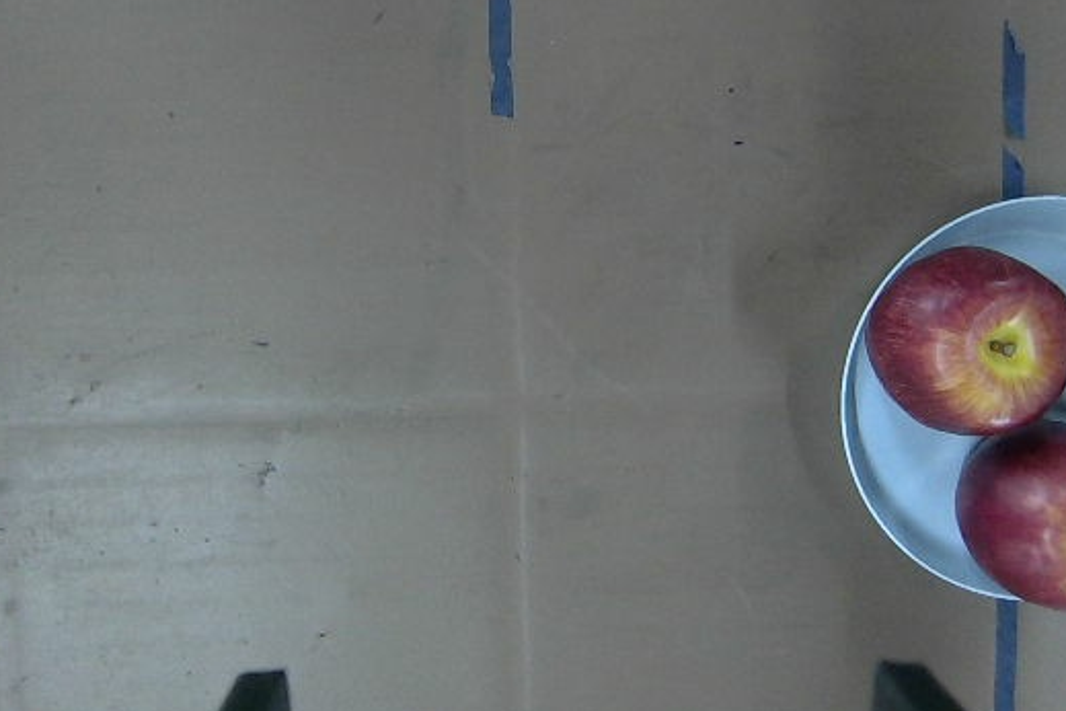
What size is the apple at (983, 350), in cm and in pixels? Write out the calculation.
Real size ≈ 7.9 cm
Endpoints: (902, 270), (1045, 412)
Size in the image = √((1045 - 902)² + (412 - 270)²) = 202 px
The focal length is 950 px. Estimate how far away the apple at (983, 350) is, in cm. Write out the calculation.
Distance from the camera = focal length · real size / size in the image = 950 · 7.9 / 202 = 37.2 cm
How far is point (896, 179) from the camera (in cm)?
44.0
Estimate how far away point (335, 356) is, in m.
0.446
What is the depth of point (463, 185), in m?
0.440
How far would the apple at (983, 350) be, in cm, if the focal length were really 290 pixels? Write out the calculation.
Distance from the camera = focal length · real size / size in the image = 290 · 7.9 / 202 = 11.3 cm
